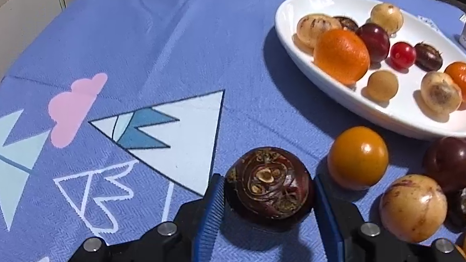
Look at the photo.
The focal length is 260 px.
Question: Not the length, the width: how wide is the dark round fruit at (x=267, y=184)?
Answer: Approx. 3.9 centimeters

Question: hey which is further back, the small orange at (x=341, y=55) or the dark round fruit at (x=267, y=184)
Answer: The small orange

